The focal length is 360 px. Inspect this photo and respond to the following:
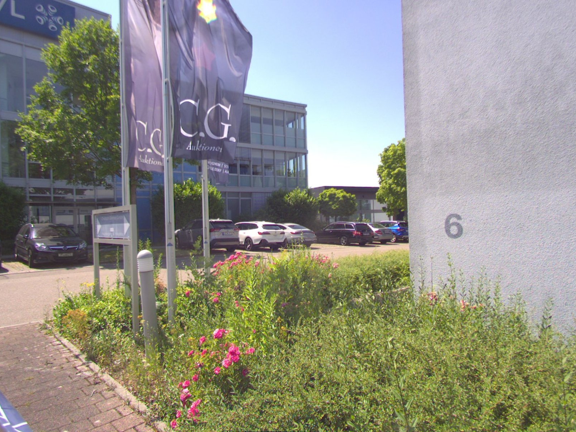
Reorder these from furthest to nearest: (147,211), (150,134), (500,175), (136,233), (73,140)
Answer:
1. (147,211)
2. (73,140)
3. (150,134)
4. (500,175)
5. (136,233)

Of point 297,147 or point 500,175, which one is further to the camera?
point 297,147

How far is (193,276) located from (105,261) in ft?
15.1

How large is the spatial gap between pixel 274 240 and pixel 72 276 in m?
9.66

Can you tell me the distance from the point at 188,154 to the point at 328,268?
455 centimetres

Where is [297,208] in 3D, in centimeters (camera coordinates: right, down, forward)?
(74, -59, 2750)

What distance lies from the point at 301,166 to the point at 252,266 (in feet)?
89.9

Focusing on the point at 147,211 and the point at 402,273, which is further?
the point at 147,211

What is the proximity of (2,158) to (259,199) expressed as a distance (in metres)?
17.5

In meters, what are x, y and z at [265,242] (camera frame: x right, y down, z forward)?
(-1.16, 1.29, 17.90)

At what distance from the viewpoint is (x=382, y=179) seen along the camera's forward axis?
34.2 m

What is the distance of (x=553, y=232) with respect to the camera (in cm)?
498

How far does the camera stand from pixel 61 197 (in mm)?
21119

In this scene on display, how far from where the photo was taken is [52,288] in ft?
28.4

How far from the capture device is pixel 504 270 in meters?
5.43

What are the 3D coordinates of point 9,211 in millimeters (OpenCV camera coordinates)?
(-12872, -192, 16167)

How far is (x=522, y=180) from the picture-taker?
17.2 feet

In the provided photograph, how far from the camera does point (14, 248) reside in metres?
14.0

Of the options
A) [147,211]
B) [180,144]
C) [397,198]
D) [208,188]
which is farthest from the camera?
[397,198]

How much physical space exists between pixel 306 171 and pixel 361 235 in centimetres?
1261

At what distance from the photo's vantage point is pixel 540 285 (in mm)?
5096

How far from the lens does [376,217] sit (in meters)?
63.9

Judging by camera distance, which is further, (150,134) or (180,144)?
(150,134)
